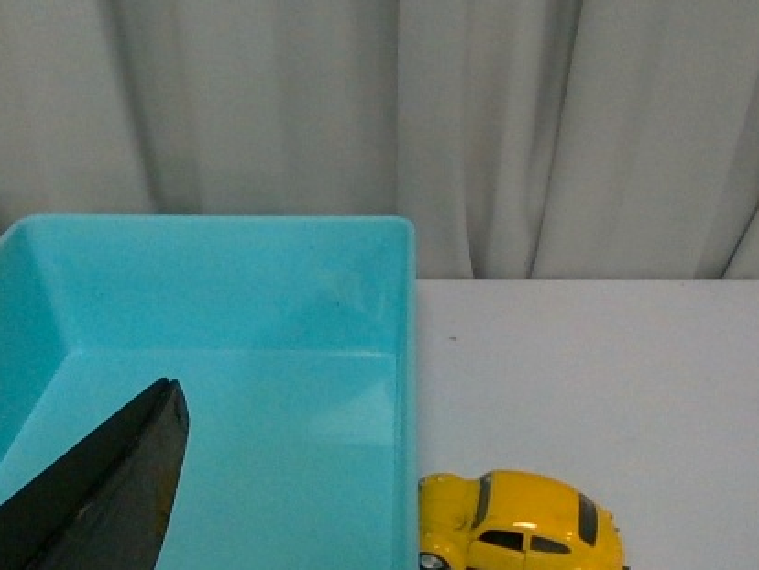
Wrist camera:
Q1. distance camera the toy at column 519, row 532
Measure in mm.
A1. ~340 millimeters

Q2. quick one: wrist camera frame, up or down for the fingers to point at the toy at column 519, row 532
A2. down

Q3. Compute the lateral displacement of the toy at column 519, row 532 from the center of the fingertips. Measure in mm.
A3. 45 millimeters to the right

